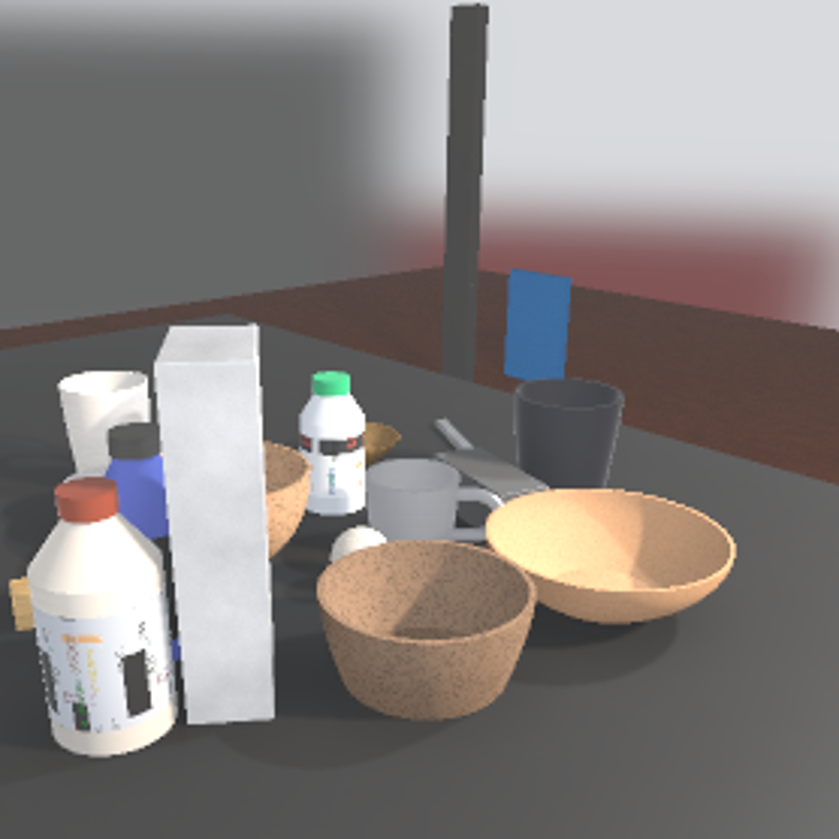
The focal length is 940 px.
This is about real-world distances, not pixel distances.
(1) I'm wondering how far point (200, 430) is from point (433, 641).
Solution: approximately 162 mm
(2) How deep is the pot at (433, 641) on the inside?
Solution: approximately 55 mm
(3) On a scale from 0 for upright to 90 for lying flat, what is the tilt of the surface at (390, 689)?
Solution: approximately 16°
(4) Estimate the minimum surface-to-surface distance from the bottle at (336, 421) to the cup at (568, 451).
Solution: approximately 126 mm
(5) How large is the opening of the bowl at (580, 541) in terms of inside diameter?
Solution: approximately 159 mm
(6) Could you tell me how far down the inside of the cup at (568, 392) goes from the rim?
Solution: approximately 96 mm
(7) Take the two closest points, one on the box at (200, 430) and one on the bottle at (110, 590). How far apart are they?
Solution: approximately 7 mm
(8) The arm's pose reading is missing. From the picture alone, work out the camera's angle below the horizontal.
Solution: approximately 18°
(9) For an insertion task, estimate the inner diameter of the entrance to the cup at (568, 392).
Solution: approximately 84 mm
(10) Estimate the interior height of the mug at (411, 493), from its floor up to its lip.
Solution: approximately 52 mm
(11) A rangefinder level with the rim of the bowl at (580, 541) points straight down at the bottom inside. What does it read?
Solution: approximately 45 mm
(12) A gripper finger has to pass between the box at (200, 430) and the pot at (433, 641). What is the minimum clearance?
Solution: approximately 27 mm
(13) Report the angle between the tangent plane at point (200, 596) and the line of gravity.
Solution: approximately 0°
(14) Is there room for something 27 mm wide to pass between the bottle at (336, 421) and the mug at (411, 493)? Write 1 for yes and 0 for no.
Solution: 1
